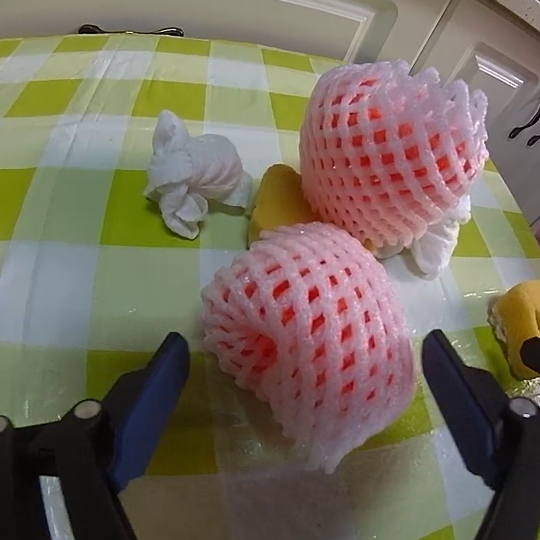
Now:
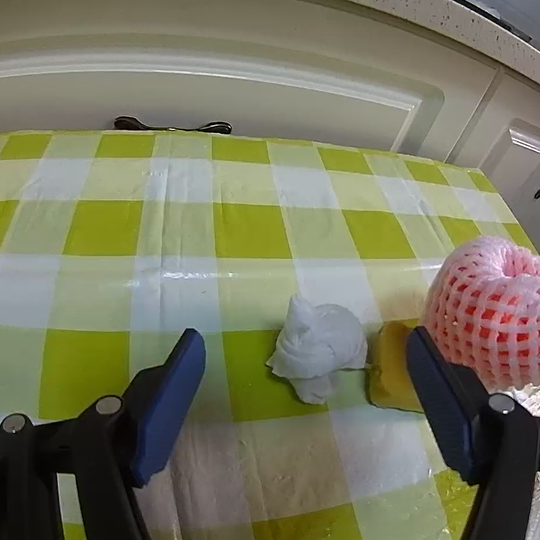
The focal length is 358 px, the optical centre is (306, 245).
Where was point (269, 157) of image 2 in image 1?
[209, 52]
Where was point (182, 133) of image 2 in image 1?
[135, 35]
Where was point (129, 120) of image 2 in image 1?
[91, 27]
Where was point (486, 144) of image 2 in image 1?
[448, 67]
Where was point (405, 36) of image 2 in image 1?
out of view
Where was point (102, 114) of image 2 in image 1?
[69, 23]
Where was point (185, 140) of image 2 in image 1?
[135, 39]
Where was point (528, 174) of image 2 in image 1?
[501, 109]
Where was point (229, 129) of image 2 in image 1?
[180, 33]
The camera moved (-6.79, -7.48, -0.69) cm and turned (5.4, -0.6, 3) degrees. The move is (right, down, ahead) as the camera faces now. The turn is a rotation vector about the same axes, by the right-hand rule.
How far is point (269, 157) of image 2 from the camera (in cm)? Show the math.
Match in image 1: (209, 52)
Lens distortion: too large to triangulate
Depth ≈ 33.8 cm
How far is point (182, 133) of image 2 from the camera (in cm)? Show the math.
Match in image 1: (135, 35)
Lens distortion: too large to triangulate
Depth ≈ 33.0 cm
